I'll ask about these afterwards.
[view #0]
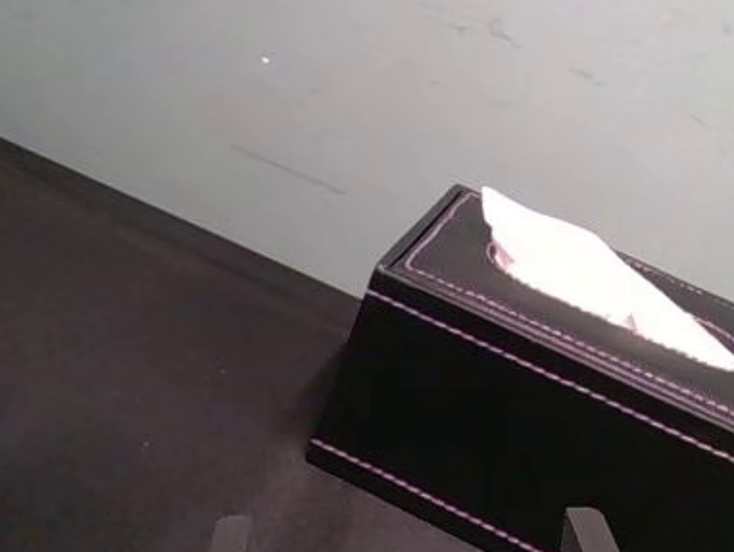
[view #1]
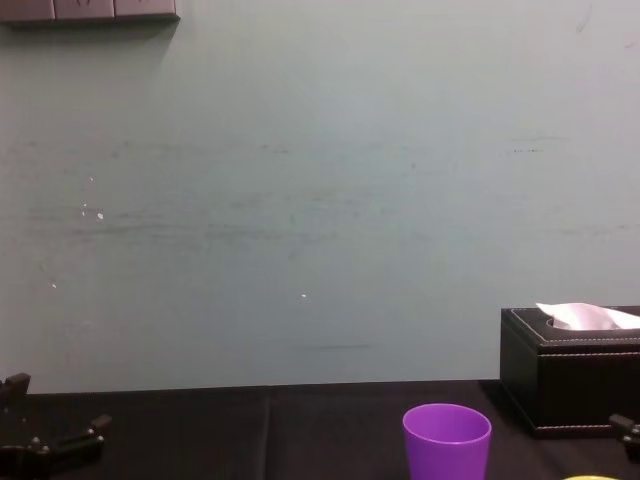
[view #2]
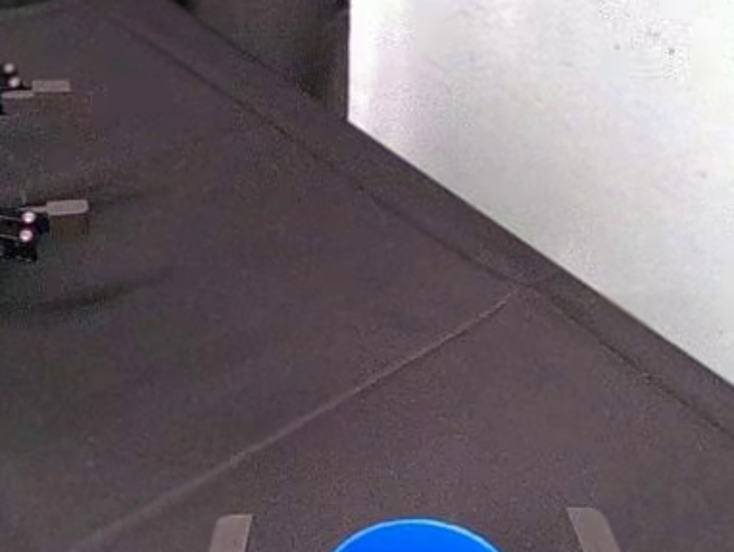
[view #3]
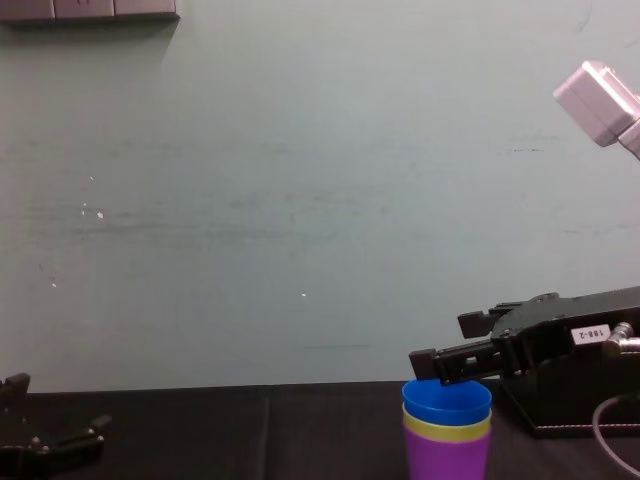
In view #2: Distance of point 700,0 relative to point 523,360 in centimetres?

38.9

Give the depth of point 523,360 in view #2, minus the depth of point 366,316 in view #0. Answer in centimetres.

14.4

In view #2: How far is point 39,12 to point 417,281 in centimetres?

51.9

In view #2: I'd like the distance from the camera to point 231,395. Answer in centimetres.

39.0

